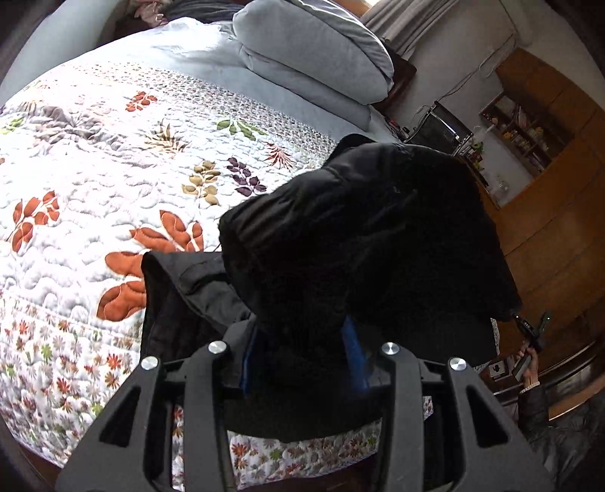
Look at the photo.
Compared with pixel (306,125), is pixel (142,169) farther from the camera? Answer yes or no.

No.

Identify the one closer to the camera: pixel (355,238) or pixel (447,385).

Pixel (447,385).

How far is pixel (258,88) from where the picture was taken in inches? Roughly is fine.

25 inches.

the depth at pixel (127,133) in inches? Roughly is fine.

10 inches.

Let me know the depth of pixel (288,224). (in inches) Roughly is fine.

3 inches.

